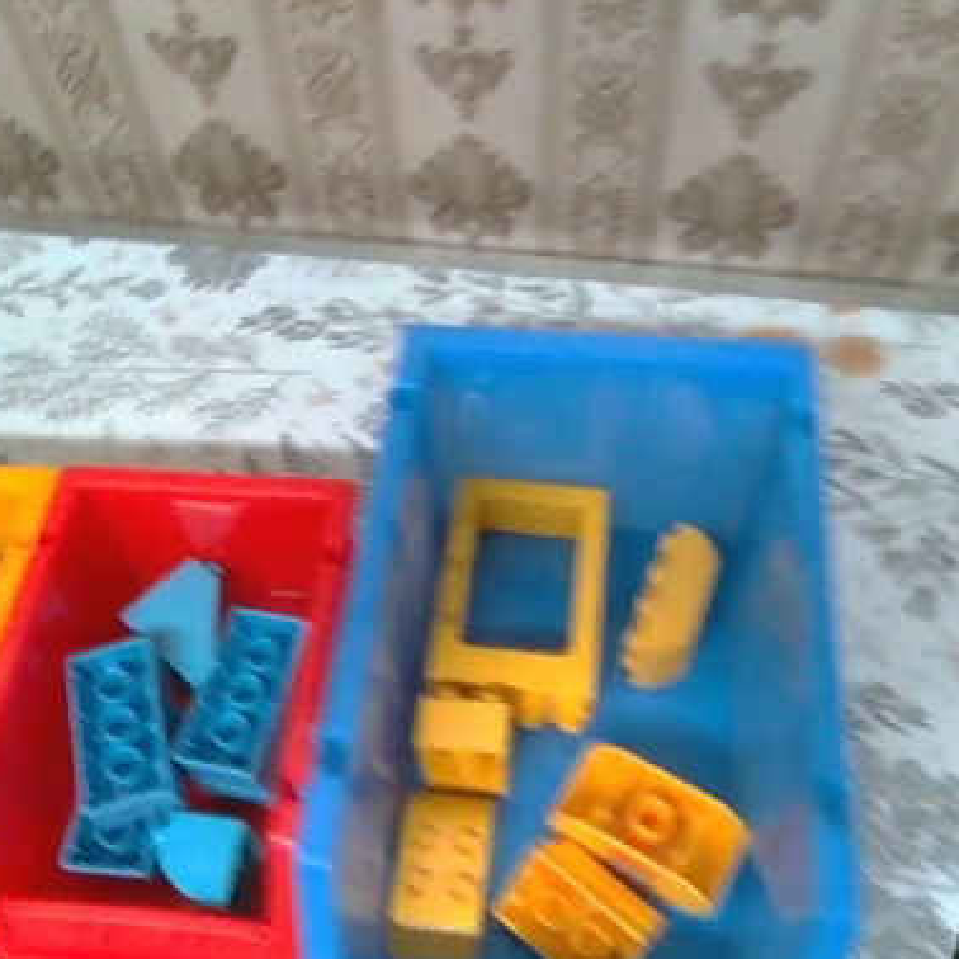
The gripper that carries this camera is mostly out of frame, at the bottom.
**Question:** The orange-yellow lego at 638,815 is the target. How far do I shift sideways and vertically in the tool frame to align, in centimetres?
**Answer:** Right by 6.2 centimetres, then down by 15.4 centimetres

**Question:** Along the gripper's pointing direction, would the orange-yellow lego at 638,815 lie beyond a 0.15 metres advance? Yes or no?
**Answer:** Yes

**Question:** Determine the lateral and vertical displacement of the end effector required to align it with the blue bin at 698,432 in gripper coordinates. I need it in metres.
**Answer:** Right by 0.094 metres, then down by 0.047 metres

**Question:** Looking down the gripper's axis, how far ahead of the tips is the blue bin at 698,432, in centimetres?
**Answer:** 30.1 centimetres

